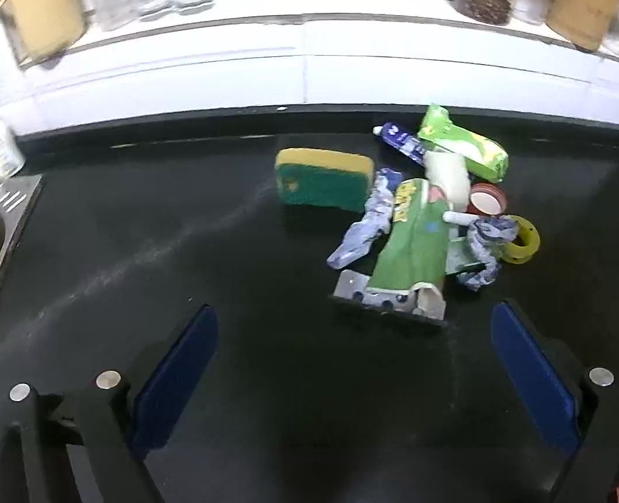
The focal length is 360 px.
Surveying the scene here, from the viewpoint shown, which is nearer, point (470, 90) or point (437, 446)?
point (437, 446)

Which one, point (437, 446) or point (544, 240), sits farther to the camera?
point (544, 240)

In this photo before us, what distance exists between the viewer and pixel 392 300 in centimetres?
31.2

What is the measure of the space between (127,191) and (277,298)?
0.260 metres

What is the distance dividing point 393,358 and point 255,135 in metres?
0.343

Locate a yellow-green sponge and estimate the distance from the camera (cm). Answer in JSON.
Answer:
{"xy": [324, 177], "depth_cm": 36.2}

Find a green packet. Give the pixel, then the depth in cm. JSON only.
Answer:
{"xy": [411, 246], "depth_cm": 32.1}

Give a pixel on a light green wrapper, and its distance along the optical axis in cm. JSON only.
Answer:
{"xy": [461, 142], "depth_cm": 40.3}

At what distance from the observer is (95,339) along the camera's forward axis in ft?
1.063

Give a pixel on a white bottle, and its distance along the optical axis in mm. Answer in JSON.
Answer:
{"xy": [446, 174], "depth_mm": 384}

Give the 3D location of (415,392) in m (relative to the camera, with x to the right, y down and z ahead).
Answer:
(0.090, 0.128, 0.292)

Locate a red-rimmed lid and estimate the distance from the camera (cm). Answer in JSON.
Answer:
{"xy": [487, 201], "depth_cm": 39.4}

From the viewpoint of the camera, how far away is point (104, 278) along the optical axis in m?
0.363

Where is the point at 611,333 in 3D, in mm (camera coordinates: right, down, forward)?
(336, 109, 295)

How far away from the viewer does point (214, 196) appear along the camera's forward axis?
0.422 metres

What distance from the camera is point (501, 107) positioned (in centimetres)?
44.4

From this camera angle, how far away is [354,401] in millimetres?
292

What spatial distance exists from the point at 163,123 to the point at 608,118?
0.736m

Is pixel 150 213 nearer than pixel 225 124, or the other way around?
pixel 150 213

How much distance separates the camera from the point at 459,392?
288mm

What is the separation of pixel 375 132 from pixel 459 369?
0.320 metres

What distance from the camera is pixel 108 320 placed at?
336 mm

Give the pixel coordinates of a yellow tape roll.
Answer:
[522, 237]
